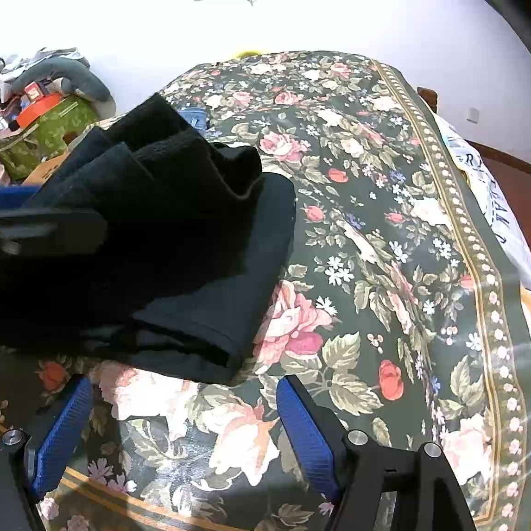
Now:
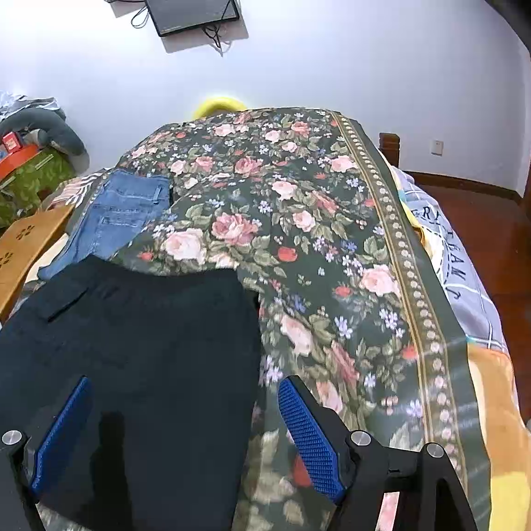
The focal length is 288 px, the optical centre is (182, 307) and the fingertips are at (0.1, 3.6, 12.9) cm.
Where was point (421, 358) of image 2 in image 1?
[478, 289]
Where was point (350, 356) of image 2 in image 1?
[407, 280]
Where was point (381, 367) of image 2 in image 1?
[439, 294]
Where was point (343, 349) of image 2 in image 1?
[401, 272]
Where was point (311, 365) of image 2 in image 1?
[379, 274]
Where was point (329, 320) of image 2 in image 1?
[384, 242]
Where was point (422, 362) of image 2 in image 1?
[479, 293]
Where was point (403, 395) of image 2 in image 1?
[462, 327]
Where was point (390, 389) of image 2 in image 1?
[449, 318]
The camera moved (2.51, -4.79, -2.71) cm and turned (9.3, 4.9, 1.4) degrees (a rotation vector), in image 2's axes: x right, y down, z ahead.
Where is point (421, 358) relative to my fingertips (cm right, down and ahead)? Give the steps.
In image 1: (478, 289)
Lens distortion: too large to triangulate
Estimated depth ~ 21.2 cm
Right of the camera ~ 24.2 cm
Down from the camera ~ 5.2 cm
From the fingertips = (right, down, depth) - fingertips = (24.2, 5.2, 21.2) - (0.1, 3.6, 12.9) = (24.1, 1.6, 8.3) cm
Would the fingertips close on that exact spot? no
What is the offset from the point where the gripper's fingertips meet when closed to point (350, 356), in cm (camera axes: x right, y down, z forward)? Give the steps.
In image 1: (407, 280)
Lens distortion: too large to triangulate
Estimated depth ~ 27.5 cm
Right of the camera ~ 18.5 cm
Down from the camera ~ 5.4 cm
From the fingertips = (right, down, depth) - fingertips = (18.5, 5.4, 27.5) - (0.1, 3.6, 12.9) = (18.4, 1.8, 14.6) cm
Would the fingertips close on that exact spot? no
